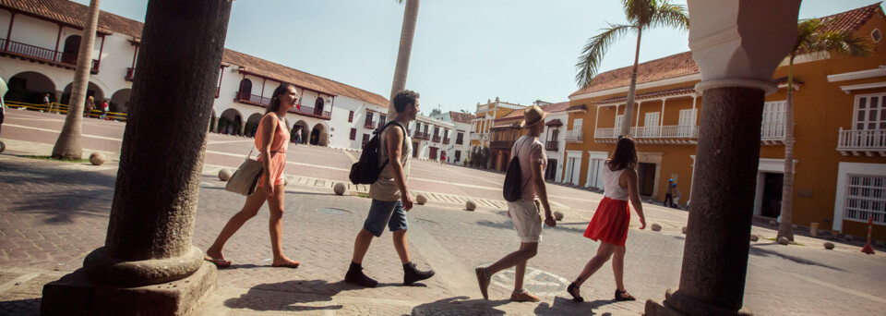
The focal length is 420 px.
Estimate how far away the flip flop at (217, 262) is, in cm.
323.2
